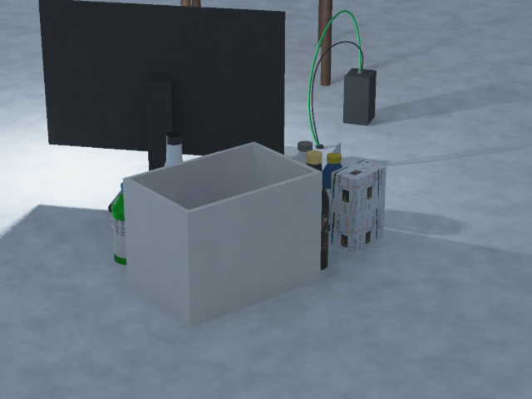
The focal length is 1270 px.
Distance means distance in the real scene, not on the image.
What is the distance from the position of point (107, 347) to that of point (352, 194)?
0.592m

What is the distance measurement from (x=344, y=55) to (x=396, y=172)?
93.3 cm

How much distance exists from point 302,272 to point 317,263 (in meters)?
0.039

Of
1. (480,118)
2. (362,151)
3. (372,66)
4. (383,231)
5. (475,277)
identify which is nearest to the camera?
(475,277)

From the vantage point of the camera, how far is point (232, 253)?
7.293ft

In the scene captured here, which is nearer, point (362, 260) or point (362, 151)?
point (362, 260)

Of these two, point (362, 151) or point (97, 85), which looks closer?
point (97, 85)

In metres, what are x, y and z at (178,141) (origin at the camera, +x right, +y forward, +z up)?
(-0.169, 2.444, 0.111)

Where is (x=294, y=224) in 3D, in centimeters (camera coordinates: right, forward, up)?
(5.2, 229.9, -4.6)

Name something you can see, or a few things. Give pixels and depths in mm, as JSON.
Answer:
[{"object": "monitor", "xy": [162, 76], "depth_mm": 2615}]

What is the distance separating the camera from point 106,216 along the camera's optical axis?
8.725 feet

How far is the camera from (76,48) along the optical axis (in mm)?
2629

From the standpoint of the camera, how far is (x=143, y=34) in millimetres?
2587

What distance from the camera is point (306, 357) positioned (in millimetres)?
2125

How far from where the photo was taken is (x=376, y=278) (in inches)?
94.37

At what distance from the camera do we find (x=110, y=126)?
2.682m

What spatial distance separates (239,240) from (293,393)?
1.072 ft

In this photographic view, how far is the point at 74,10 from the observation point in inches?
102.23
